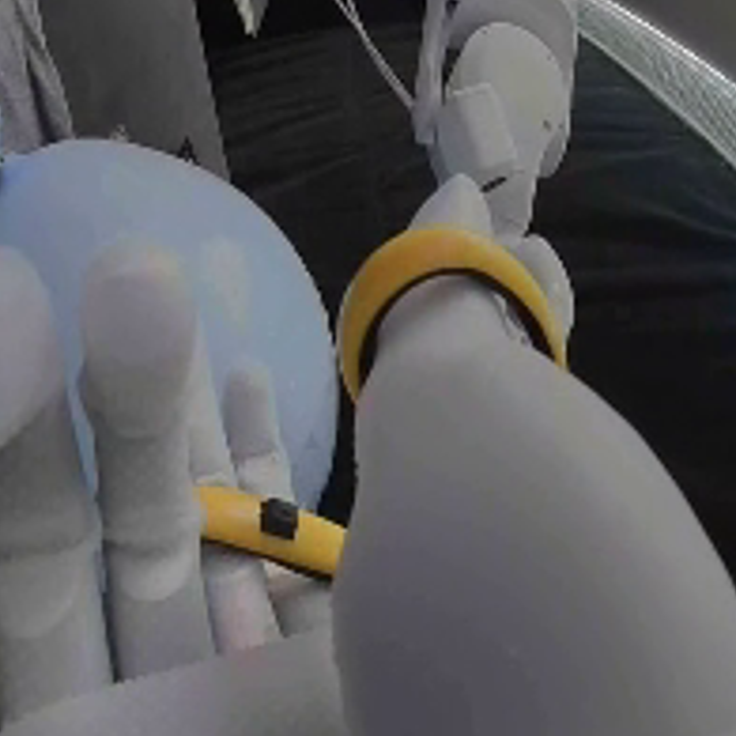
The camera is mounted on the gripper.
<question>What's the 3D distance the spot at pixel column 534, row 66 to the spot at pixel column 360, row 62?</question>
<answer>2.12 m.</answer>
<question>Guess how far the spot at pixel column 262, row 167 is from the lens.</question>
<answer>1.64 m.</answer>
<question>Hey, which is nearer the camera, the spot at pixel column 534, row 66 or the spot at pixel column 352, row 118?</question>
<answer>The spot at pixel column 534, row 66.</answer>
<question>Would you say the spot at pixel column 669, row 145 sits under 4 m away from the camera?</question>
<answer>Yes.</answer>
<question>Depth-wise, the spot at pixel column 235, row 145 or the spot at pixel column 360, row 62: which comes first?</question>
<answer>The spot at pixel column 235, row 145.</answer>
<question>How much distance separates the camera from the spot at pixel column 662, row 409?</question>
<answer>0.97 m.</answer>
<question>How far apart are the spot at pixel column 262, row 167 and the spot at pixel column 669, row 145 in real space, point to point?</question>
<answer>1.50 m.</answer>
